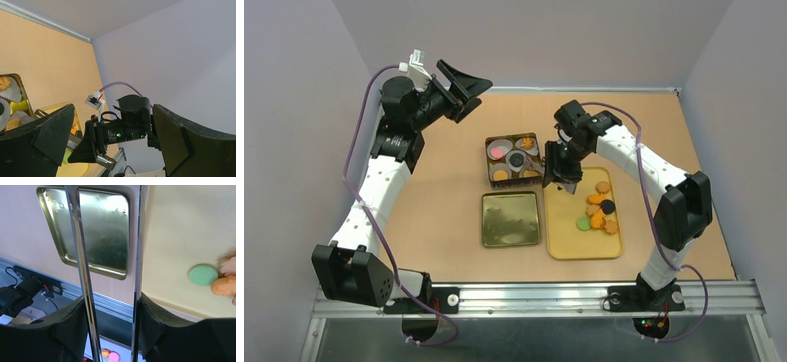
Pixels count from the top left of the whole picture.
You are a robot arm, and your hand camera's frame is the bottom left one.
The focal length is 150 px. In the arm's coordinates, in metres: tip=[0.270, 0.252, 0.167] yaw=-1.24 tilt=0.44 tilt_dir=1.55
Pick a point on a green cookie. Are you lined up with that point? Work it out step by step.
Green cookie: pixel (203, 274)
Where the gripper would land: (148, 236)
Offset right in the image: about 0.101 m
Offset up in the image: about -0.048 m
Image right, in the arm's axes = (cos(yaw), sin(yaw)) = (cos(-1.24), sin(-1.24)) = (0.325, -0.946)
Image up, in the arm's axes = (-sin(yaw), cos(yaw)) = (0.946, 0.325)
Move = offset right * image right + offset up * image up = 0.101 * (0.325, -0.946) + (-0.048) * (0.946, 0.325) = (-0.013, -0.111) m
Target = tip + move = (0.270, 0.252) + (-0.013, -0.111) = (0.257, 0.141) m
Length of the move = sqrt((-0.013)^2 + (-0.111)^2) = 0.112 m
Lined up (within 0.02 m)? 0.112 >= 0.02, so no
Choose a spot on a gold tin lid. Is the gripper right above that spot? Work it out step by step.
Gold tin lid: pixel (92, 225)
Where the gripper would land: (148, 236)
Offset right in the image: about -0.106 m
Offset up in the image: about 0.003 m
Image right, in the arm's axes = (cos(yaw), sin(yaw)) = (cos(-1.24), sin(-1.24)) = (0.325, -0.946)
Image up, in the arm's axes = (-sin(yaw), cos(yaw)) = (0.946, 0.325)
Move = offset right * image right + offset up * image up = -0.106 * (0.325, -0.946) + 0.003 * (0.946, 0.325) = (-0.032, 0.101) m
Target = tip + move = (0.270, 0.252) + (-0.032, 0.101) = (0.238, 0.353) m
Length of the move = sqrt((-0.032)^2 + 0.101^2) = 0.106 m
Lined up (within 0.02 m)? 0.106 >= 0.02, so no
